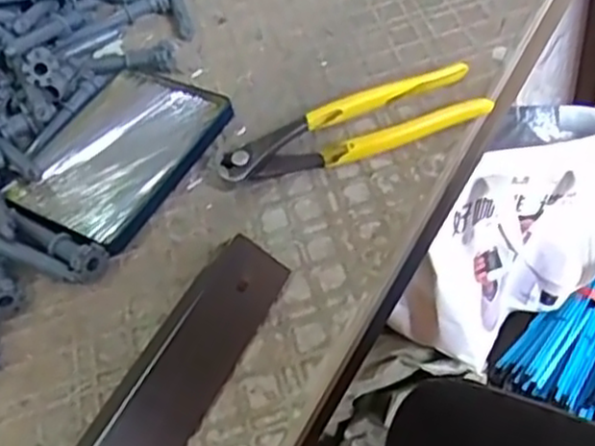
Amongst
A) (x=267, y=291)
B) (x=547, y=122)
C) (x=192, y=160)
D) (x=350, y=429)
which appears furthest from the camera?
(x=350, y=429)

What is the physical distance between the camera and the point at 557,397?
2.970 feet

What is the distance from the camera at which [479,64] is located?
46.1 cm

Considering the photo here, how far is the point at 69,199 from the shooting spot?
46.2cm

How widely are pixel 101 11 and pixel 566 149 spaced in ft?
1.55

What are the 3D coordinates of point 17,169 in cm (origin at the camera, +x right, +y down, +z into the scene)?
(-17.1, -3.3, 45.4)

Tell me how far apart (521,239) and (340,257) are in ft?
1.63

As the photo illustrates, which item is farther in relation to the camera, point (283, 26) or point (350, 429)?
point (350, 429)

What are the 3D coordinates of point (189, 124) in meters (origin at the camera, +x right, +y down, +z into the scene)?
(-0.070, -0.065, 0.480)

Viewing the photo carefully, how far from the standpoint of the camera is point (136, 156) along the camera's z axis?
478 mm

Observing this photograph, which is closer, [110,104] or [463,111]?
[463,111]

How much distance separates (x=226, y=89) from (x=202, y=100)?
2.0 cm

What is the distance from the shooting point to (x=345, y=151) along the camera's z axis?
16.75 inches

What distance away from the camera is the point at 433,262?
2.667 ft

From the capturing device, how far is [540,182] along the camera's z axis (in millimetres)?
772

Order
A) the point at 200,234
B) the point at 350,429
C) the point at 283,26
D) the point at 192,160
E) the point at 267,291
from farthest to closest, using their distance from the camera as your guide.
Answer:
the point at 350,429 → the point at 283,26 → the point at 192,160 → the point at 200,234 → the point at 267,291

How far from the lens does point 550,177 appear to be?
766 mm

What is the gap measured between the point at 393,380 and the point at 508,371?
14.9 cm

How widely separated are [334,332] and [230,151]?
0.464ft

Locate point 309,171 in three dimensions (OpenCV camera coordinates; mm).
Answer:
(7, -31, 436)

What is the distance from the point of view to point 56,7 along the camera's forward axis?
1.807 feet

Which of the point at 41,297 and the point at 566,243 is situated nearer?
the point at 41,297

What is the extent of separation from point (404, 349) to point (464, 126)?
563 millimetres
